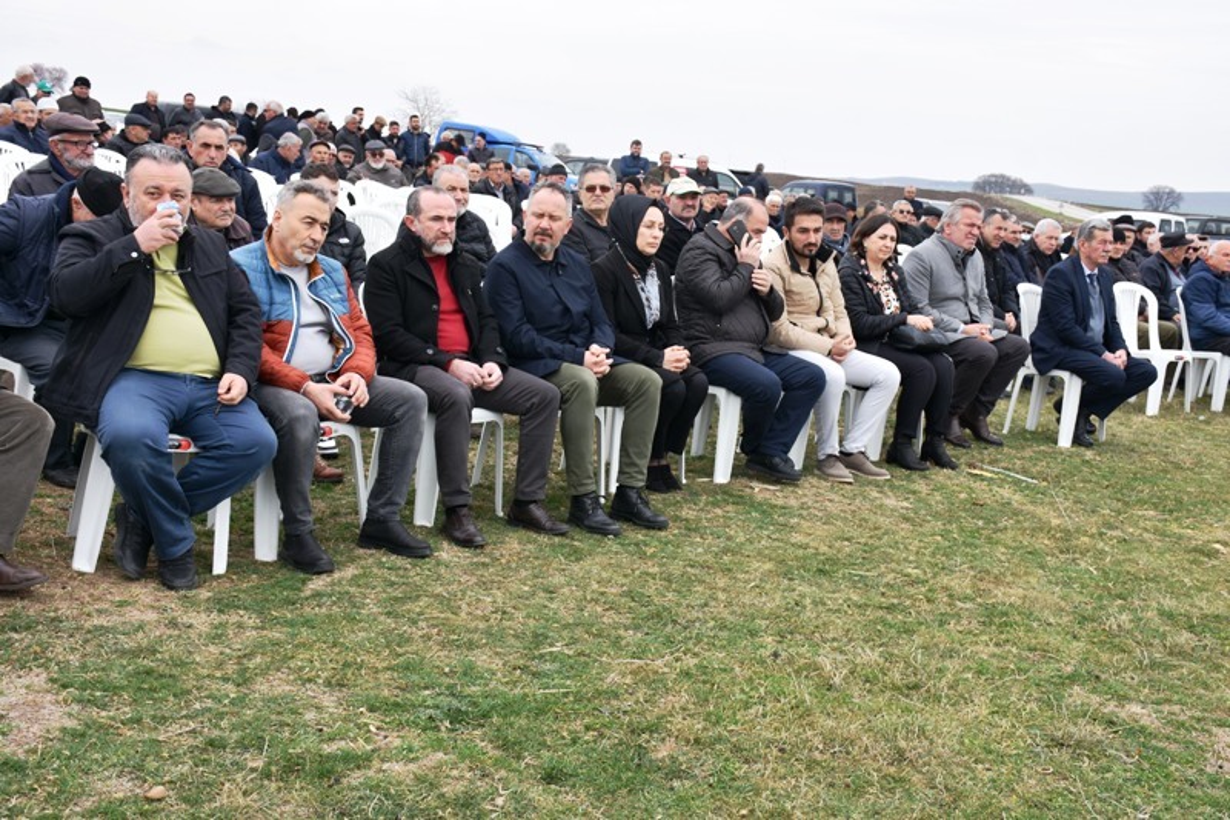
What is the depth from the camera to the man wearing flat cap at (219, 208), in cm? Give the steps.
Edges: (208, 167), (232, 250)
Actual size parallel to the image plane ≈ 34.3 cm
Apparent size = √((232 - 208)² + (250 - 167)²) = 86 px
Focal length ≈ 1240 px
Distance from the camera = focal length × actual size / apparent size = 1240 × 34.3 / 86 = 494.6 cm
